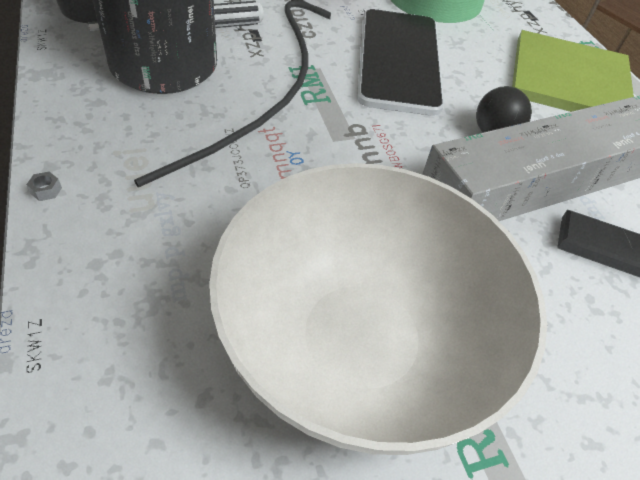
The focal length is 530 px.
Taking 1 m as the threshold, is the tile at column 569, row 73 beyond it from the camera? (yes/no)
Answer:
No
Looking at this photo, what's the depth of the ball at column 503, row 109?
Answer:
0.383 m
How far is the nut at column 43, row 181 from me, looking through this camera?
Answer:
0.337 m
